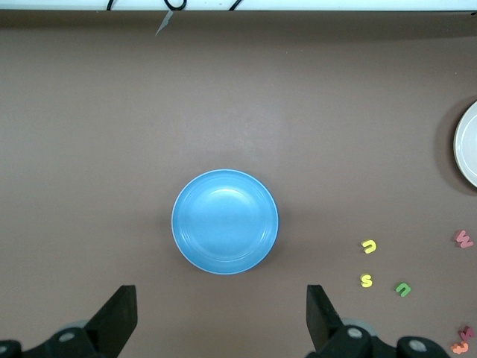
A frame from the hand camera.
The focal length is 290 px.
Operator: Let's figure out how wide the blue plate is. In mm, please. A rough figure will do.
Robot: About 199 mm.
